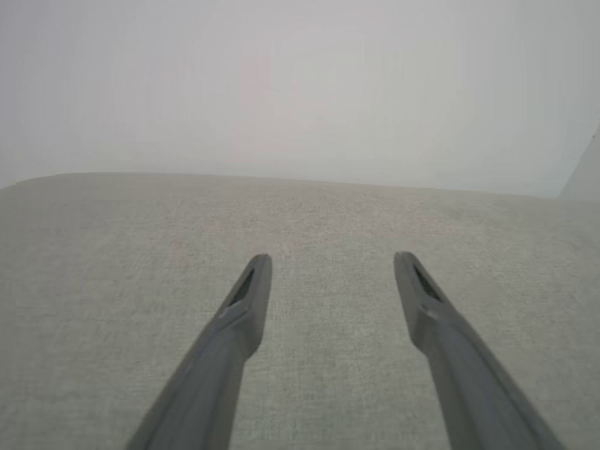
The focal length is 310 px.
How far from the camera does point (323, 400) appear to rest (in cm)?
18.2

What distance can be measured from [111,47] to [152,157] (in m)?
0.182

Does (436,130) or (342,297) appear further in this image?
(436,130)

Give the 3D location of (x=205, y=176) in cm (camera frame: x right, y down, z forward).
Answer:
(-12.8, -6.8, 43.6)

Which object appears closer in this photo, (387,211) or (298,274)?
(298,274)

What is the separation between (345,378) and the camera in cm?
19.3

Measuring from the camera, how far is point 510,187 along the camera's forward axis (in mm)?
661

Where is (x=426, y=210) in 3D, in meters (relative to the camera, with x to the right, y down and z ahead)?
(0.158, -0.018, 0.370)

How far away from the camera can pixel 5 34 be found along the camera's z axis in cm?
46.7

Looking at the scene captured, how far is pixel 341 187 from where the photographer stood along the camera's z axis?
41.7 centimetres

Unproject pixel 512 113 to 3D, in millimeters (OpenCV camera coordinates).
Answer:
(420, -223, 558)

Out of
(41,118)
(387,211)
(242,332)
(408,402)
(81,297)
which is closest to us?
(242,332)

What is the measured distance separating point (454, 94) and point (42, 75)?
0.694 meters

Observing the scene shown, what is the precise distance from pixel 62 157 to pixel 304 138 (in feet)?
1.429

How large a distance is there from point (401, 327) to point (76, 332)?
22.1 centimetres

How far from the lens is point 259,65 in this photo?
50.1 cm

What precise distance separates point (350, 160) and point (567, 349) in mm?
467

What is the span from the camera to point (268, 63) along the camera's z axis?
49.9 centimetres

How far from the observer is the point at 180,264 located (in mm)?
271

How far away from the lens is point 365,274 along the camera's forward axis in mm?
266

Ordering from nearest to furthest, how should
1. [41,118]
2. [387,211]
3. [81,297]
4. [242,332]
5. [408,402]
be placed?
[242,332], [408,402], [81,297], [387,211], [41,118]

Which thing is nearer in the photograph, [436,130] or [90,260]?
[90,260]

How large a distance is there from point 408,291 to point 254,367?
145 mm
